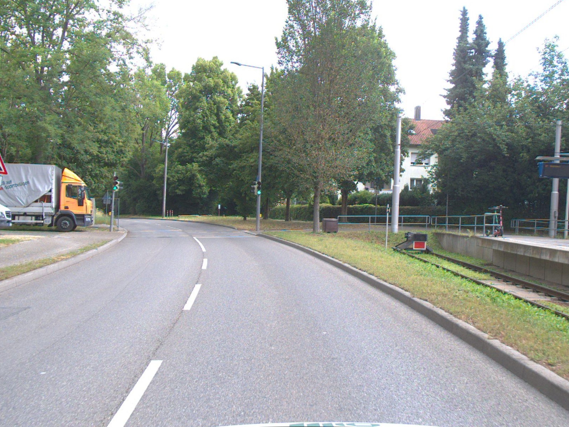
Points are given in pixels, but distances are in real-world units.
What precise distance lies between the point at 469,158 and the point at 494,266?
812 inches

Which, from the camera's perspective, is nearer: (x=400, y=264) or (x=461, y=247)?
(x=400, y=264)

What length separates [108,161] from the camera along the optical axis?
47.4m

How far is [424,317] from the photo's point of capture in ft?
27.3

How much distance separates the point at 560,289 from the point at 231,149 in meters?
33.9

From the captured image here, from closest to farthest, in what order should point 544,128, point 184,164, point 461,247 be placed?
point 461,247 < point 544,128 < point 184,164

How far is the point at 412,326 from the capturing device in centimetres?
760

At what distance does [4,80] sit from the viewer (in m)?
31.8

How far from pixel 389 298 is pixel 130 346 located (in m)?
4.94

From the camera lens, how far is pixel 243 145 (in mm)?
43997

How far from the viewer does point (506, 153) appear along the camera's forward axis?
38329 millimetres

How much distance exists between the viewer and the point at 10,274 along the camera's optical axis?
11.6 metres

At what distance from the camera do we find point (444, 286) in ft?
31.3

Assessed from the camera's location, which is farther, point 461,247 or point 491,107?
point 491,107

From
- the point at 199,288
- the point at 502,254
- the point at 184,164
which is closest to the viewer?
the point at 199,288

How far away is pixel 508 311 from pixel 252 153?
136 feet

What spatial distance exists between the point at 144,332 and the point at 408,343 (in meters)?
3.26

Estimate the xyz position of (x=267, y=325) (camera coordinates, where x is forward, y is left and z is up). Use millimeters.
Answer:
(7770, 229, -1434)

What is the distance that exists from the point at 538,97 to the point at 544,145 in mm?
4547

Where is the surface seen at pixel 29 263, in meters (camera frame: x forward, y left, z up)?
(14.38, 6.28, -1.17)

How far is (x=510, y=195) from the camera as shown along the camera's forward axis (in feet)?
129

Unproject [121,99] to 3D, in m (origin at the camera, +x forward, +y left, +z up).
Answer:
(36.27, 10.16, 6.79)
